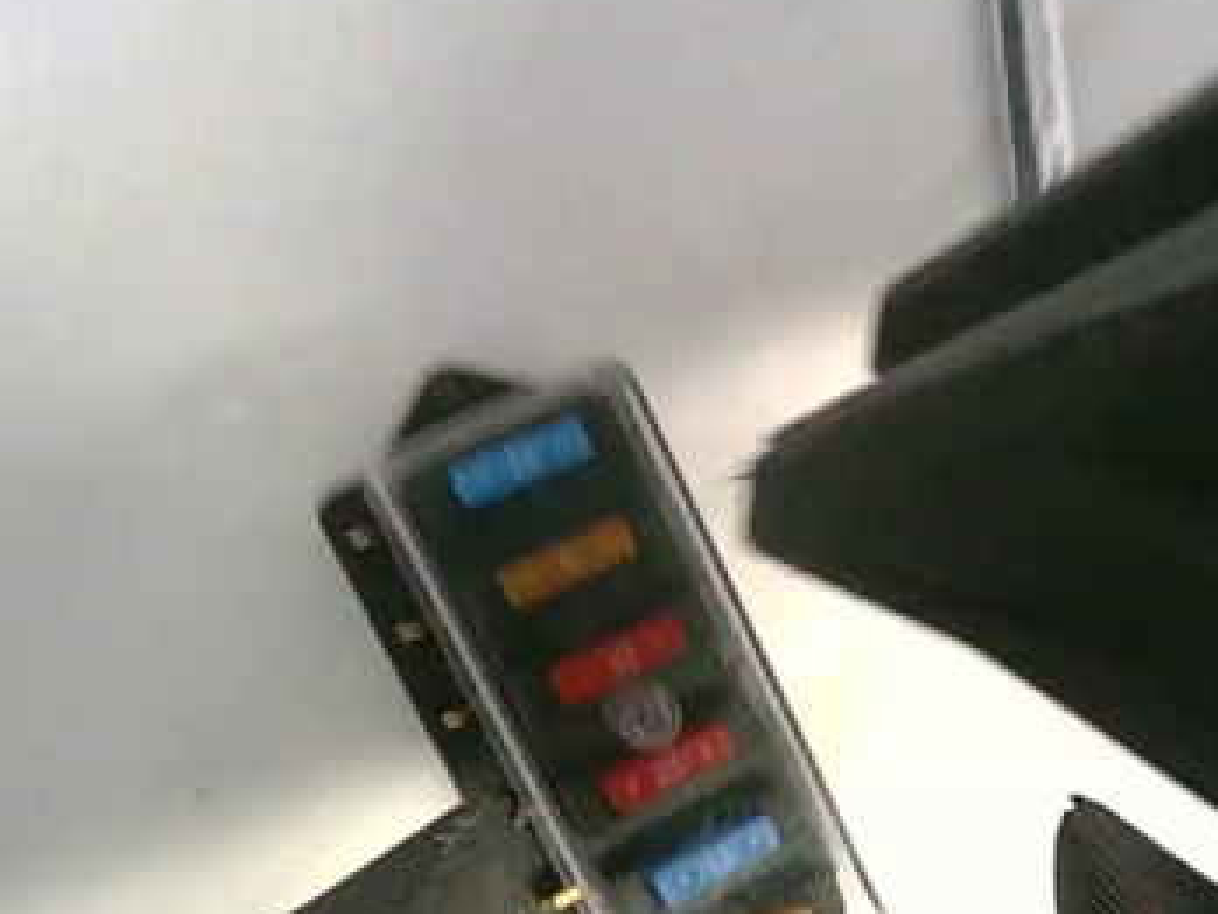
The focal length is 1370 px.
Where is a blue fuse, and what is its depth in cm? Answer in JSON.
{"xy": [554, 446], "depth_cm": 19.2}
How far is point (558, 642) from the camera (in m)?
0.192
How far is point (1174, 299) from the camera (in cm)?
11.2
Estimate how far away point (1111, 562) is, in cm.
12.9
